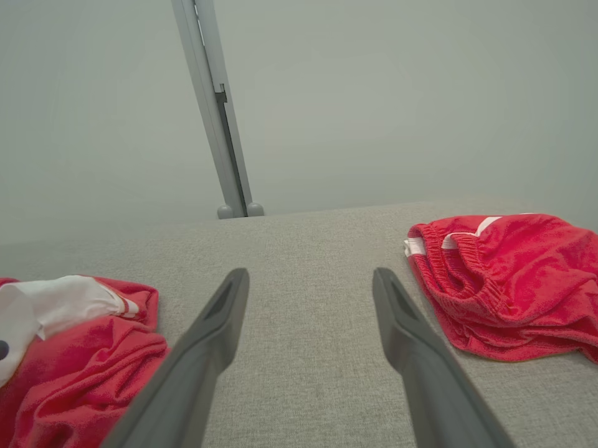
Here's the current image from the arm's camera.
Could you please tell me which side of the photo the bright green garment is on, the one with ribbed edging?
It's red, not green; right side.
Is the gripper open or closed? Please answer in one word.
Open
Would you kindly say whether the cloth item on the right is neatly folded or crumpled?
The cloth item on the right is crumpled.
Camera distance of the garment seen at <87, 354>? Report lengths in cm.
It's 16.6cm away.
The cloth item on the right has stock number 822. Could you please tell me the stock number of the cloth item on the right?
Its stock number is 822.
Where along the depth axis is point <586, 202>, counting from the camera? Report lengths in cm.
Somewhere near 76.5cm.
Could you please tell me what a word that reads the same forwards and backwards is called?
A word that reads the same in both directions is called a palindrome.
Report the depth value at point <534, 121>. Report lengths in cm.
About 66.9cm.
